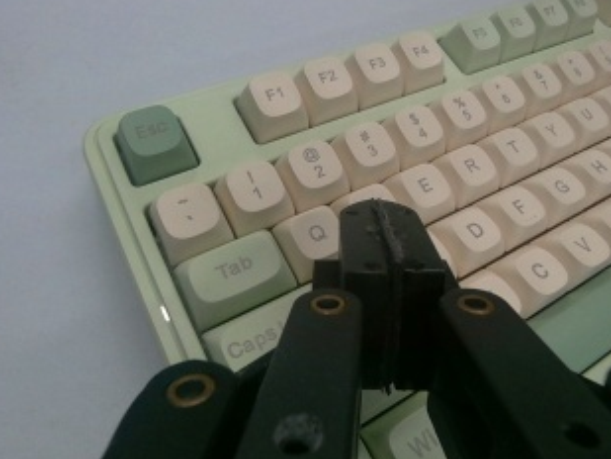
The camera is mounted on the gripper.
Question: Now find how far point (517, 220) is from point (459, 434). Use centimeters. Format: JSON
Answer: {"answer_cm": 7.7}

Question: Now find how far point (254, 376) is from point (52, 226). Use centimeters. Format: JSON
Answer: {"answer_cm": 11.4}

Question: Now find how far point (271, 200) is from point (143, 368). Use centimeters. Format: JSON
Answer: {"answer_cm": 6.2}

